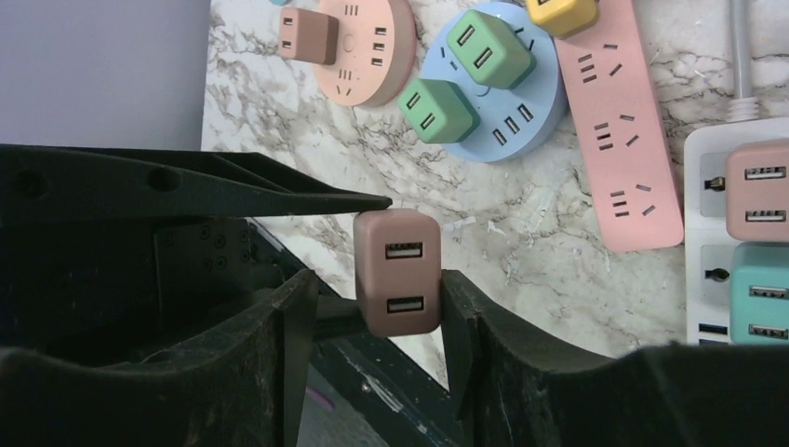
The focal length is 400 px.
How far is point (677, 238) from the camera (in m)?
0.228
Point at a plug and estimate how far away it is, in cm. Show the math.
Location: (395, 233)
Endpoints: (395, 208), (400, 335)
Size in the image = √((400 - 395)² + (335 - 208)²) = 127 px
Real size ≈ 4.2 cm
Depth = focal length · real size / size in the image = 400 · 4.2 / 127 = 13.2 cm
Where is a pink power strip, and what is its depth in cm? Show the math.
Location: (615, 107)
Endpoints: (595, 25), (649, 249)
Size in the image = √((649 - 595)² + (249 - 25)²) = 230 px
Real size ≈ 13.5 cm
Depth = focal length · real size / size in the image = 400 · 13.5 / 230 = 23.5 cm
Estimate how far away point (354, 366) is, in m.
0.482
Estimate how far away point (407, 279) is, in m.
0.132
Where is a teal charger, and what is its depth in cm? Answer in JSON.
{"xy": [760, 270], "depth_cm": 17.0}
